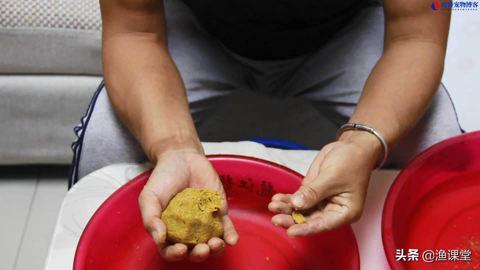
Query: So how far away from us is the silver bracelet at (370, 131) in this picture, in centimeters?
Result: 70.6 cm
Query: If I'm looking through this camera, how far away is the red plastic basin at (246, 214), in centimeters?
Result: 77.8 cm
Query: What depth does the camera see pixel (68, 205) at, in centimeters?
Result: 71.8 cm
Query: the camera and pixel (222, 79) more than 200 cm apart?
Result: no
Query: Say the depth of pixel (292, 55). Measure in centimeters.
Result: 90.7 cm
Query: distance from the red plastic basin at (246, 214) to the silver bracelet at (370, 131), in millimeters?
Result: 199 mm
